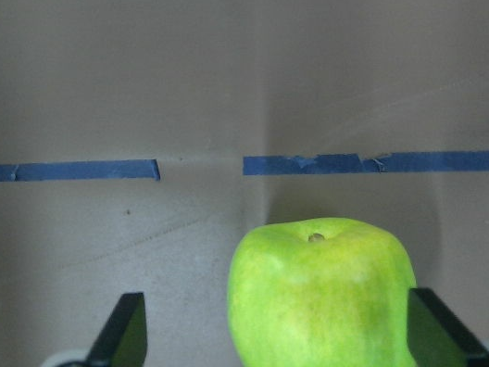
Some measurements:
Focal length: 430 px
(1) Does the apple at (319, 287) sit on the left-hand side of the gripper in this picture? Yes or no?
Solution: no
